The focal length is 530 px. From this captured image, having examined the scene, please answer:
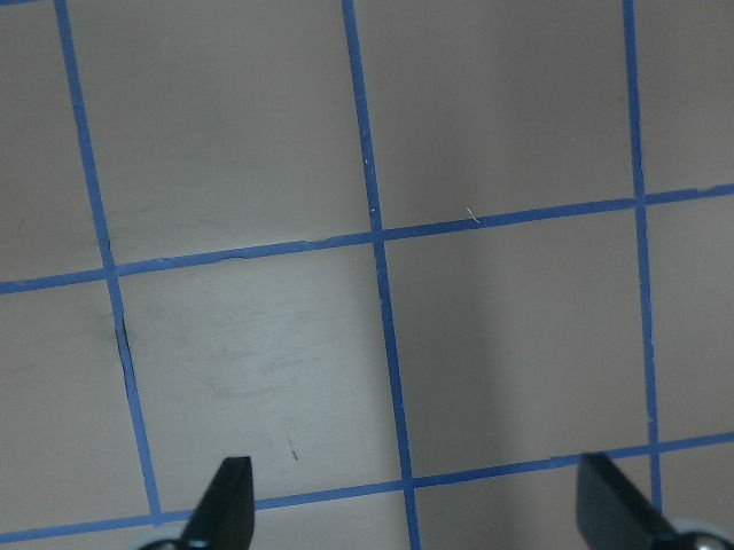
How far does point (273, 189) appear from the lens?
47.0 centimetres

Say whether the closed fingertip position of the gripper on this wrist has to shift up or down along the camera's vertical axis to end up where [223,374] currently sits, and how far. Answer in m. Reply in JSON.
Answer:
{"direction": "down", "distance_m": 0.034}

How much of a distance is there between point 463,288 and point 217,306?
0.739 feet

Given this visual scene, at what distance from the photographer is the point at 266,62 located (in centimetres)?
45.6

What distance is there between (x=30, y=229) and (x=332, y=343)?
284mm

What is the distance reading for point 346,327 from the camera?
1.599 ft

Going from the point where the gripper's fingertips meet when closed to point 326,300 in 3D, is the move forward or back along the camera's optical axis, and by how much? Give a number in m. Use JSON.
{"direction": "forward", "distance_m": 0.323}

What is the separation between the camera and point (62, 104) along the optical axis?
17.89 inches

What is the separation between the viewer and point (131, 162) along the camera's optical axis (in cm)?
46.2

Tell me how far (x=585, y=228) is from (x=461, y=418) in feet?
0.691

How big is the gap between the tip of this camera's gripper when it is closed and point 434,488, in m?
0.382

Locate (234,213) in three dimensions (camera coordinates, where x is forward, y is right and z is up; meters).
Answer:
(0.471, -0.122, 0.054)

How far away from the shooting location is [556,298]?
0.492 m

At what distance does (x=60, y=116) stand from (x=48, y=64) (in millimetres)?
43

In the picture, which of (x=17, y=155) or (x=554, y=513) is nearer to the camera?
(x=17, y=155)

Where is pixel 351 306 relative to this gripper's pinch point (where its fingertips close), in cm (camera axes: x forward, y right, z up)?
(32.5, -3.1, 2.9)

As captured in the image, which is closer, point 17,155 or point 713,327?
point 17,155

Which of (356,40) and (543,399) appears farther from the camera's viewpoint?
(543,399)

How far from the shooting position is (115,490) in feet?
1.633

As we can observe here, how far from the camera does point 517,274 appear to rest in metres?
0.487

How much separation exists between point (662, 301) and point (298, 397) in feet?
1.152

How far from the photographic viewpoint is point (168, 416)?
0.491 m

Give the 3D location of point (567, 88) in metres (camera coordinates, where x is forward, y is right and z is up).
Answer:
(0.469, 0.173, 0.164)

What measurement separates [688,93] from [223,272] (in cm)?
44.7

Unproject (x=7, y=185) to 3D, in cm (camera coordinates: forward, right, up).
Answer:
(46.1, -31.8, 7.8)
